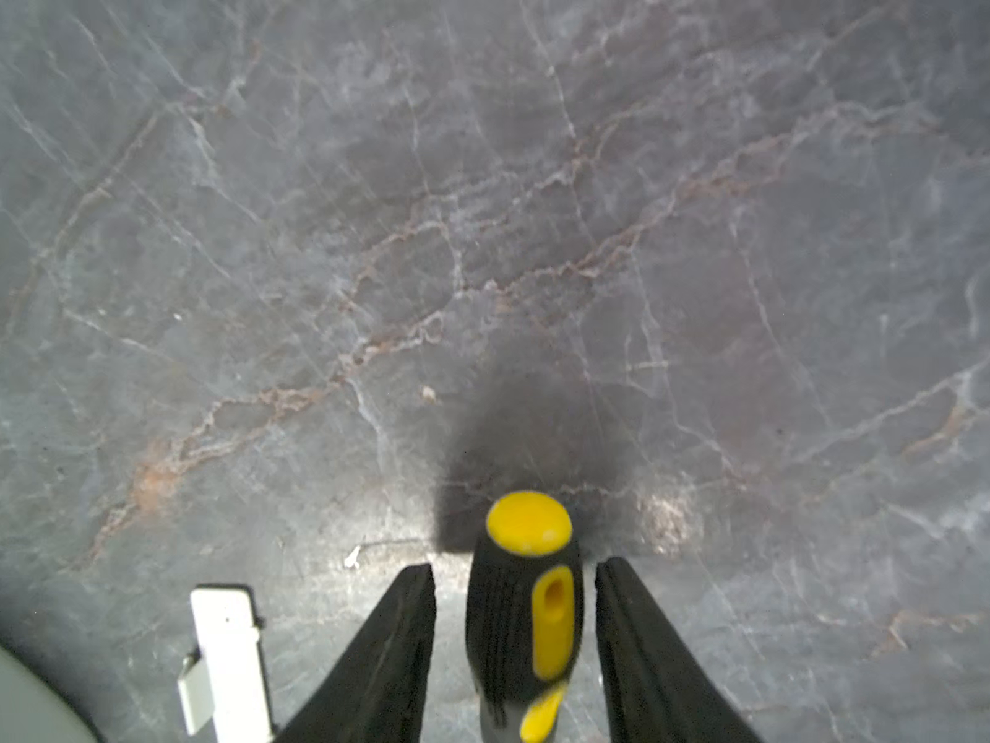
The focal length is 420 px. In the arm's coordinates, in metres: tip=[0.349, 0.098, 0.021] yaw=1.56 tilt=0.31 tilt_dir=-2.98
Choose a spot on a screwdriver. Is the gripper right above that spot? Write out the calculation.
Screwdriver: at (525, 599)
Spot straight below the gripper: (517, 596)
Error right in the image ≈ 0.003 m
Error up in the image ≈ 0.009 m
Image right, in the arm's axes = (cos(yaw), sin(yaw)) = (cos(1.56), sin(1.56)) = (0.011, 1.000)
Image up, in the arm's axes = (-sin(yaw), cos(yaw)) = (-1.000, 0.011)
Move = error right × image right + error up × image up = 0.003 × (0.011, 1.000) + 0.009 × (-1.000, 0.011) = (-0.009, 0.003) m
Target = tip + move = (0.349, 0.098) + (-0.009, 0.003) = (0.340, 0.101) m
Length of the move = √((-0.009)² + 0.003²) = 0.009 m
Lined up (within 0.02 m)? 0.009 < 0.02, so yes
